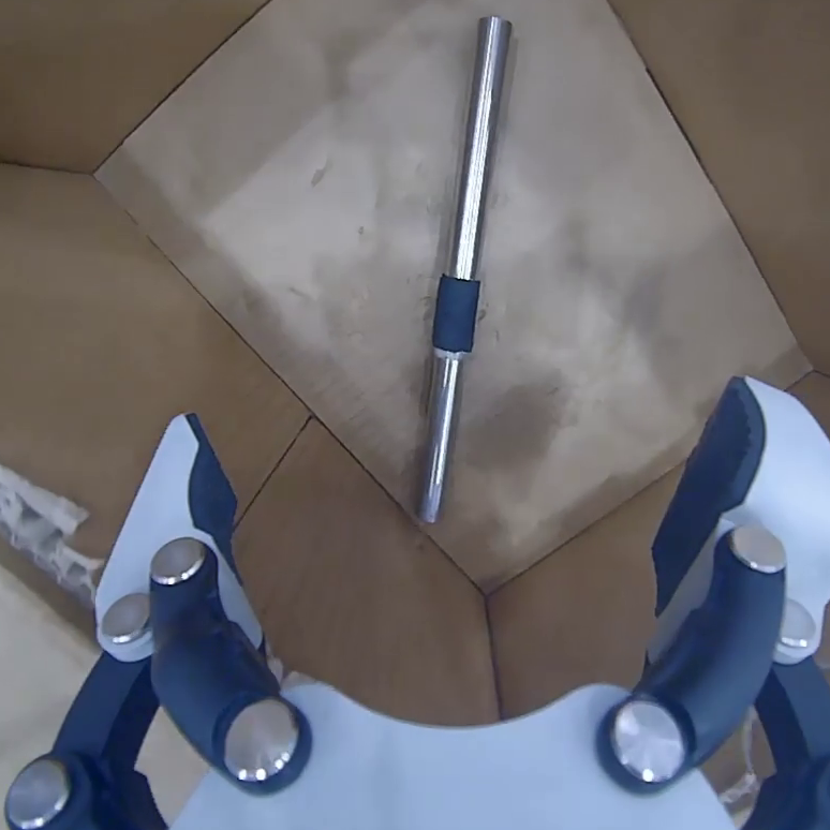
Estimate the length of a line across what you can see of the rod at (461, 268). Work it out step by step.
Physical span ≈ 23.5 cm
Edges: (426, 522), (496, 16)
Span in pixels = √((496 − 426)² + (522 − 16)²) = 511 px
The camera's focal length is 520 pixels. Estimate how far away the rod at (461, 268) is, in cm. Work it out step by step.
Depth = focal length × physical span / span in pixels = 520 × 23.5 / 511 = 23.9 cm
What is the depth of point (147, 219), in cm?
23.4
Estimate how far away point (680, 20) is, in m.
0.19
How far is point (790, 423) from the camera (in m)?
0.09
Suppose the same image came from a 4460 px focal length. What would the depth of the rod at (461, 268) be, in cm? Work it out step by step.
Depth = focal length × physical span / span in pixels = 4460 × 23.5 / 511 = 205.1 cm
